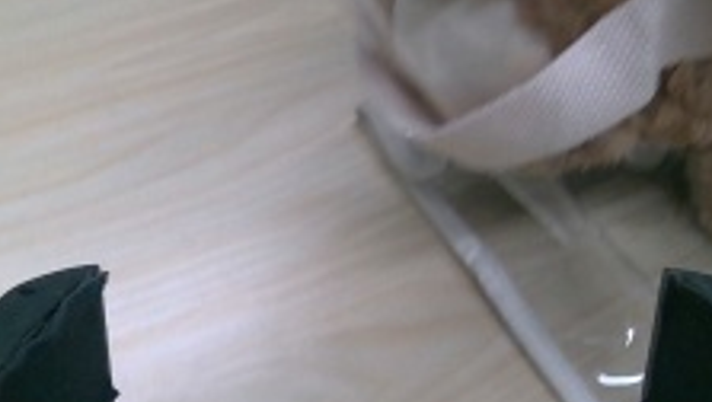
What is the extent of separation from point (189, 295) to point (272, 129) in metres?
0.090

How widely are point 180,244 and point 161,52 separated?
10.9 centimetres

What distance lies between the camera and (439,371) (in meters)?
0.253

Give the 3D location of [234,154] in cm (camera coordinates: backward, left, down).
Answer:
(-30.2, 5.3, -2.0)

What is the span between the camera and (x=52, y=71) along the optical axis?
0.319 metres

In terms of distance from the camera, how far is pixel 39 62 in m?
0.321

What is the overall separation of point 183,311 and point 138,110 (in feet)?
0.342

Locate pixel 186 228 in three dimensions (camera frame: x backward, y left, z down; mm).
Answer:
(-277, 68, 11)

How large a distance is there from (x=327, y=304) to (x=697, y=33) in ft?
0.490

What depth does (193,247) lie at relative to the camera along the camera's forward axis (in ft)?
0.893

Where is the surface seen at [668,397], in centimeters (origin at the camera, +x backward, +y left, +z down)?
(-9.2, -4.1, 2.6)

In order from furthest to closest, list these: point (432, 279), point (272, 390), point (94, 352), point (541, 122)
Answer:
1. point (432, 279)
2. point (272, 390)
3. point (541, 122)
4. point (94, 352)

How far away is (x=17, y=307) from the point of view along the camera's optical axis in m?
0.080

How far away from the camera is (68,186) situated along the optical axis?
0.926ft

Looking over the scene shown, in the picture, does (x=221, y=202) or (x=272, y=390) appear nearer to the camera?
(x=272, y=390)

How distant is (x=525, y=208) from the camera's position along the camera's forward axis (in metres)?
0.302

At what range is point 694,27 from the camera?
0.195 m

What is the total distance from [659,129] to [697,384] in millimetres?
145

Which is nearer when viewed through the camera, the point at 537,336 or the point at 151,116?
the point at 537,336

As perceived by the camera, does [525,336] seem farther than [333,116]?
No

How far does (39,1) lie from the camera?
0.345 meters

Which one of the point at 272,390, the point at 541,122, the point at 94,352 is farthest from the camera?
the point at 272,390

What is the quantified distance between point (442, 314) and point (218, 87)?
14.7cm
